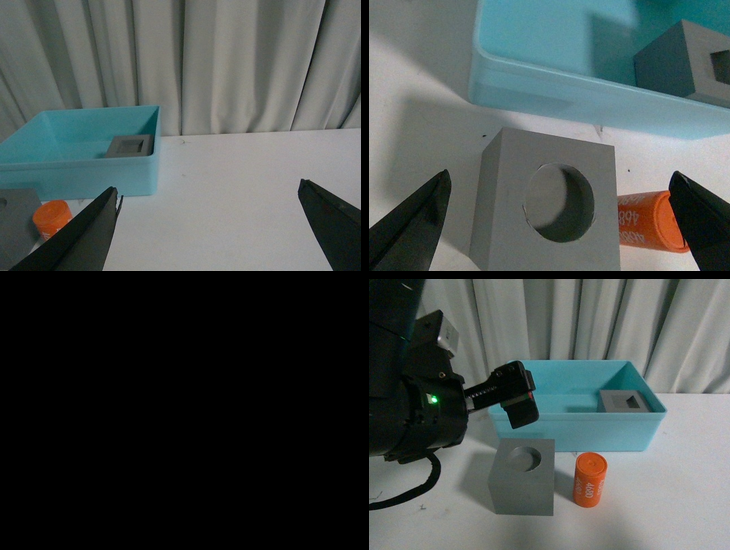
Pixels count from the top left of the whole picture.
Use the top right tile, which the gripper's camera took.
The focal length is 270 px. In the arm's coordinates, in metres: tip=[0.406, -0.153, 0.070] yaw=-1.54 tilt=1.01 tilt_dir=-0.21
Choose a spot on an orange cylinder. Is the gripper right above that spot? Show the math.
Orange cylinder: pixel (650, 222)
Spot straight below the gripper: (500, 200)
Gap right in the image ≈ 0.118 m
Gap up in the image ≈ -0.009 m
Image right, in the arm's axes = (cos(yaw), sin(yaw)) = (cos(-1.54), sin(-1.54)) = (0.031, -1.000)
Image up, in the arm's axes = (-sin(yaw), cos(yaw)) = (1.000, 0.031)
Move = gap right · image right + gap up · image up = 0.118 · (0.031, -1.000) + (-0.009) · (1.000, 0.031) = (-0.005, -0.118) m
New position = tip + move = (0.406, -0.153) + (-0.005, -0.118) = (0.401, -0.271) m
Distance to move = √((-0.005)² + (-0.118)²) = 0.118 m
Lined up (within 0.02 m)? 0.118 ≥ 0.02, so no
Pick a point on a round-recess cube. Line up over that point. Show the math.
Round-recess cube: pixel (548, 212)
Spot straight below the gripper: (500, 200)
Gap right in the image ≈ 0.037 m
Gap up in the image ≈ -0.004 m
Image right, in the arm's axes = (cos(yaw), sin(yaw)) = (cos(-1.54), sin(-1.54)) = (0.031, -1.000)
Image up, in the arm's axes = (-sin(yaw), cos(yaw)) = (1.000, 0.031)
Move = gap right · image right + gap up · image up = 0.037 · (0.031, -1.000) + (-0.004) · (1.000, 0.031) = (-0.003, -0.037) m
New position = tip + move = (0.406, -0.153) + (-0.003, -0.037) = (0.403, -0.190) m
Distance to move = √((-0.003)² + (-0.037)²) = 0.037 m
Lined up to begin with (within 0.02 m)? 0.037 ≥ 0.02, so no
